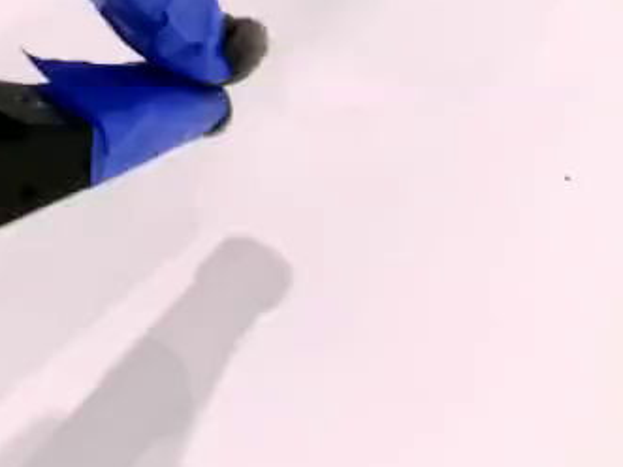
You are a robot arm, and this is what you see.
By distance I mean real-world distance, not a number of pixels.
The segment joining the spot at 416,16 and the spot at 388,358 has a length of seven centimetres.
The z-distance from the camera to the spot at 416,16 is thirteen centimetres.
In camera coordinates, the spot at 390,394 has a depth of ten centimetres.
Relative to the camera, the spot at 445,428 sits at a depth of nine centimetres.
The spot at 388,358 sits ten centimetres from the camera.
